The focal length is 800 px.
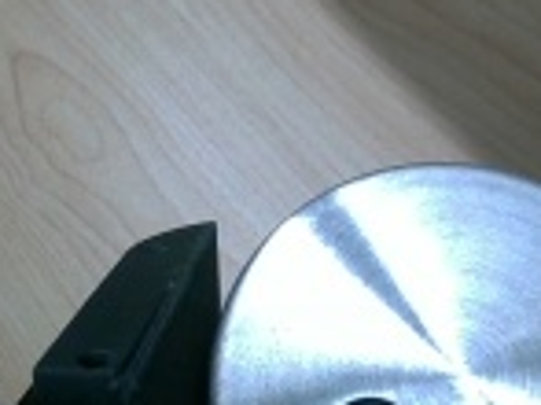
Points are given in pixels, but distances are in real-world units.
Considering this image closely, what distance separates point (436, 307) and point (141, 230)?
0.22 metres

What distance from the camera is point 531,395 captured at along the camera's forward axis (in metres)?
0.08

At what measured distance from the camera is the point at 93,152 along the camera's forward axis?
311 mm

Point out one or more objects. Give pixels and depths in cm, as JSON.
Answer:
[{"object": "brushed metal lid", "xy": [454, 322], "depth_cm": 8.6}]

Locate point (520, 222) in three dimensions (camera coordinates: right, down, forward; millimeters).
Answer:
(29, 2, 90)

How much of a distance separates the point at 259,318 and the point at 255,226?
20.5cm

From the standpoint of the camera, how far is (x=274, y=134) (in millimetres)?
314

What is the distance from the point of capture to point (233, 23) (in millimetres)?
342

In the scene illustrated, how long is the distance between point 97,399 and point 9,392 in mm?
211

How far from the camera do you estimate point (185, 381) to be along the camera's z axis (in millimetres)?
87

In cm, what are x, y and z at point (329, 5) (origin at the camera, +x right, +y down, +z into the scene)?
(2.6, -8.5, 34.7)

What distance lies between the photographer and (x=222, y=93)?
324mm

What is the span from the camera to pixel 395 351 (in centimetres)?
8.5

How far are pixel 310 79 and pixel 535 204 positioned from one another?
9.52 inches

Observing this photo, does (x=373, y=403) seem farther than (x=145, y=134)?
No

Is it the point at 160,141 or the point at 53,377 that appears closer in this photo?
the point at 53,377

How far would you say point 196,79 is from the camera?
0.33 m

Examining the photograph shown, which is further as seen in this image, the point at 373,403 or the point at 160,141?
the point at 160,141
